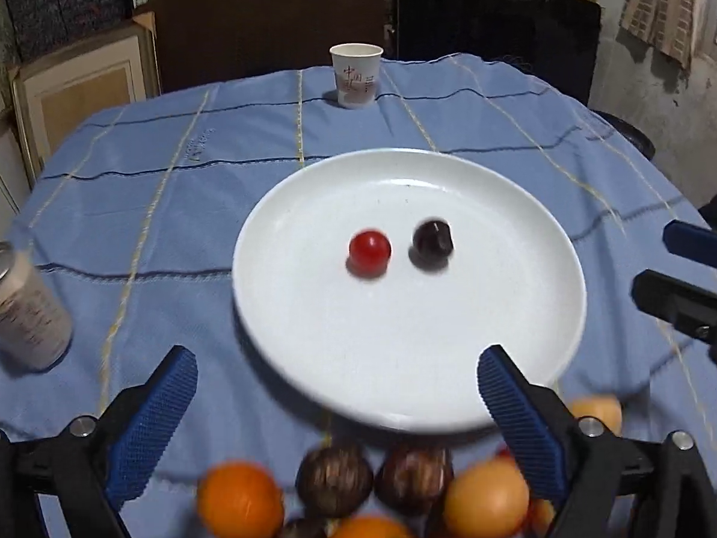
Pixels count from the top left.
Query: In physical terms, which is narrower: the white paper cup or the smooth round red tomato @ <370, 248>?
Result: The smooth round red tomato
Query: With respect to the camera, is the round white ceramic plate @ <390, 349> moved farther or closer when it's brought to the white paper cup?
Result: Farther
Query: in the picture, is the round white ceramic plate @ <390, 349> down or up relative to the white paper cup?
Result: Down
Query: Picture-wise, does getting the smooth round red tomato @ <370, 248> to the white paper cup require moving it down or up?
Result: Up
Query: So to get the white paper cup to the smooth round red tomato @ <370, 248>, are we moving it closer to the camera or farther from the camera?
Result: Closer
